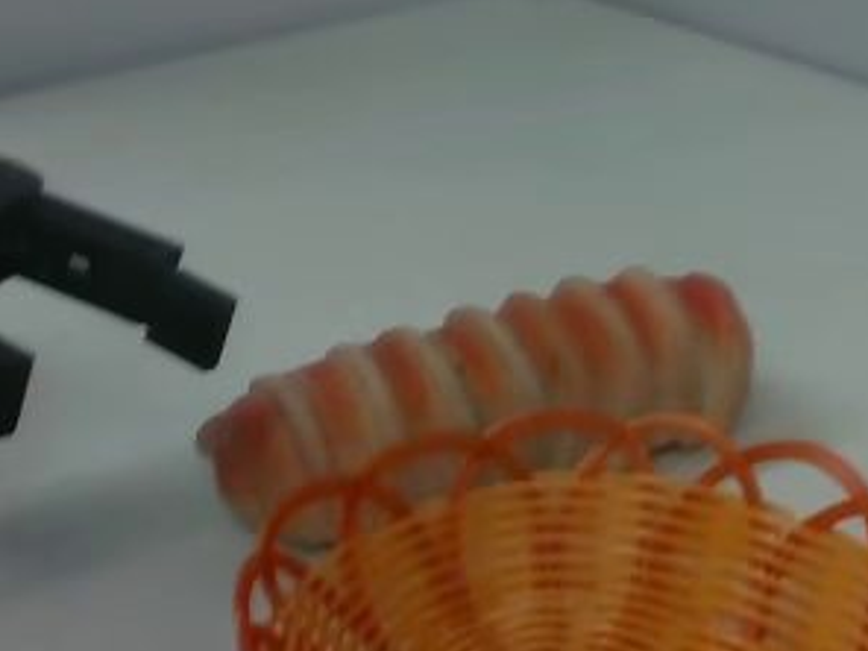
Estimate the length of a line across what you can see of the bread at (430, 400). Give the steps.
Actual size ≈ 14.4 cm
Edge pixels: (198, 447), (752, 335)
Apparent size = √((752 - 198)² + (447 - 335)²) = 565 px
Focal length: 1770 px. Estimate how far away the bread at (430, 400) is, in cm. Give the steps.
Depth = focal length × actual size / apparent size = 1770 × 14.4 / 565 = 45.1 cm
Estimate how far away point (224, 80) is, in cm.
84.4
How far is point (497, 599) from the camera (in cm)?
37.8
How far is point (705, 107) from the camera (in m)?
0.733
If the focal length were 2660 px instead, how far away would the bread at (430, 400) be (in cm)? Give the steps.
Depth = focal length × actual size / apparent size = 2660 × 14.4 / 565 = 67.8 cm
